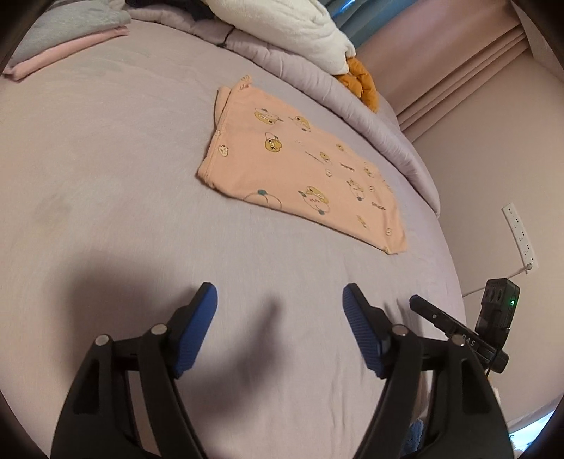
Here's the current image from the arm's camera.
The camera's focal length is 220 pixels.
Estimate the extra distance from the camera to the point at (429, 244) compared with the bed @ (106, 148). Use a full sentence.
The distance from the camera to the point at (429, 244) exceeds that to the bed @ (106, 148) by 41.0 centimeters.
Camera distance of the peach garment @ (300, 177)? Use a full sentence.
The camera's distance to the peach garment @ (300, 177) comes out to 26.7 centimeters.
From this vantage point, how far off is the point at (424, 206)? Use a full sentence.
Relative to the camera, the point at (424, 206) sits at a depth of 73.9 centimeters.
Measure how far the bed @ (106, 148) and the peach garment @ (300, 177) are from each other. Use a full sentence.
Taking depth into account, the bed @ (106, 148) and the peach garment @ (300, 177) are 22.2 centimeters apart.
Checking: how far is the point at (299, 167) from my camera right now? Use a full sentence.
The point at (299, 167) is at a depth of 26.9 centimeters.
Where along the depth axis is the point at (202, 237), counting from the camera? Use a full sentence.
Measured from the camera, the point at (202, 237) is 16.0 centimeters away.
Quick one: depth of the point at (178, 132)? Use a full sentence.
The camera's distance to the point at (178, 132) comes out to 19.3 centimeters.
Work out how far the point at (437, 120) is from the camera's viewpoint. Use a full sentence.
The point at (437, 120) is at a depth of 121.5 centimeters.
